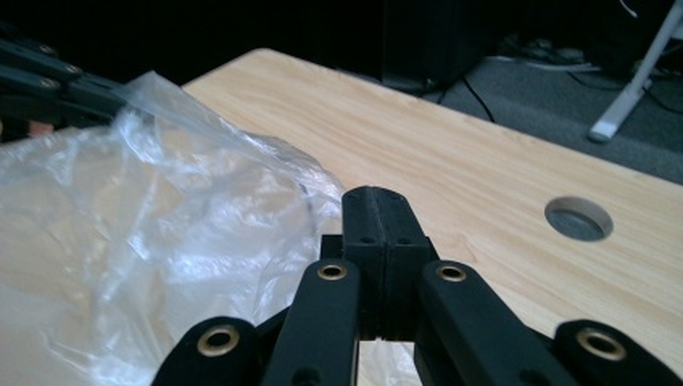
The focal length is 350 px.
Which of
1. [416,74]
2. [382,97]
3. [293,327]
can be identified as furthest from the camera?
[416,74]

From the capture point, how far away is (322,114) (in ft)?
1.474

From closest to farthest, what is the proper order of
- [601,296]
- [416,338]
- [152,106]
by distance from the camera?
[416,338]
[152,106]
[601,296]

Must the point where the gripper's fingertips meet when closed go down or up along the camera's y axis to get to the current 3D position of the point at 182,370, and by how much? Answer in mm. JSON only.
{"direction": "down", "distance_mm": 18}

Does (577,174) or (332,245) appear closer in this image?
(332,245)

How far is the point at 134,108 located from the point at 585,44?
2.073 m

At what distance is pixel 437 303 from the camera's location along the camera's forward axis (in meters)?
0.064

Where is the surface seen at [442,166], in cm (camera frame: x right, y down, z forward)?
(10.3, -2.7, 35.6)

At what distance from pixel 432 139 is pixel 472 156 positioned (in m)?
0.049

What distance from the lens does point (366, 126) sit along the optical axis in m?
0.421

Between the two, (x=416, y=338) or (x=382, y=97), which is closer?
(x=416, y=338)

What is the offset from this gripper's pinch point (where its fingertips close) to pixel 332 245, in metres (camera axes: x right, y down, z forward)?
(-0.011, 0.008, -0.018)

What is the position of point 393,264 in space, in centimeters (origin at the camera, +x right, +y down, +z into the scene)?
(1.2, 1.6, 7.8)

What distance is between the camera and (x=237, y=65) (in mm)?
586

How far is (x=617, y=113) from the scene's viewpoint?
1.321 metres

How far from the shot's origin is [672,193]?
298 mm

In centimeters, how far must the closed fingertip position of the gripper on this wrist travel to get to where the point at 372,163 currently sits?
26.3

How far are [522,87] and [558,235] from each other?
5.068 feet

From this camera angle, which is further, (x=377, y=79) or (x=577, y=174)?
(x=377, y=79)

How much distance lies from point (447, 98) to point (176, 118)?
156.6 centimetres

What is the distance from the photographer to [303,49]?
1.419m

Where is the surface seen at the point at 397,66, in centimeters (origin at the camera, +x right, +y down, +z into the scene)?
(24.3, -54.5, 150.9)

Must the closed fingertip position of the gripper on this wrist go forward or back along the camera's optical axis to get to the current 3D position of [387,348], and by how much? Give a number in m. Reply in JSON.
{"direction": "forward", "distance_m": 0.125}

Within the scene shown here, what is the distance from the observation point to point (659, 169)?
1.144 m

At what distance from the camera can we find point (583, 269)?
0.259 meters

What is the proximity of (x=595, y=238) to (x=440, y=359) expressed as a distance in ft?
0.916

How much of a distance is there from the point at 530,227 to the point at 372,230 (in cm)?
25.6
